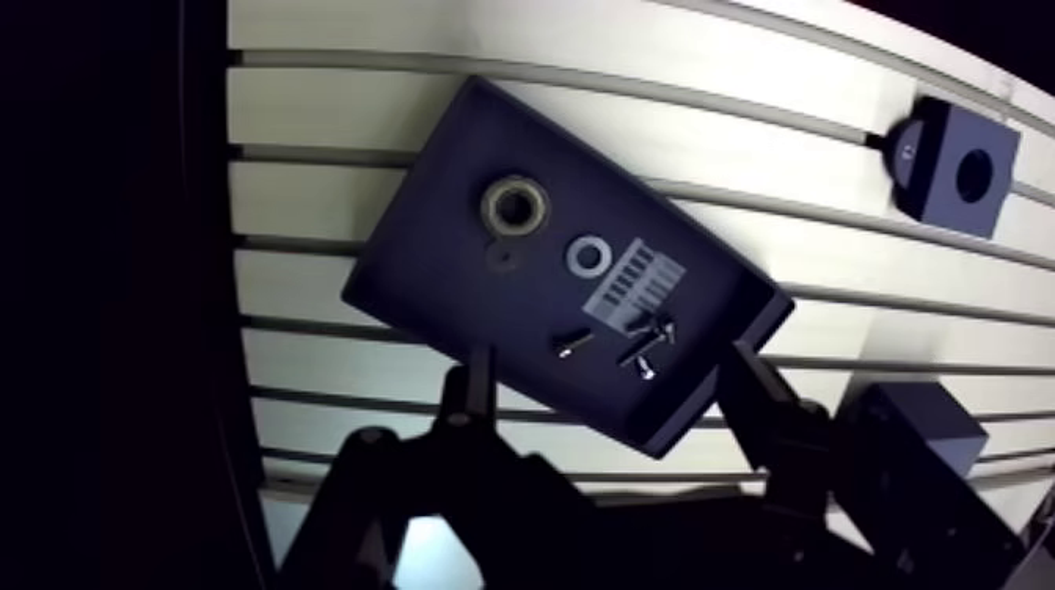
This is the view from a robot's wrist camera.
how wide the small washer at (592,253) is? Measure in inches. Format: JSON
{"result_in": 0.9}
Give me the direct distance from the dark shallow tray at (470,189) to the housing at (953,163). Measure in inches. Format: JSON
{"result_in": 11.1}
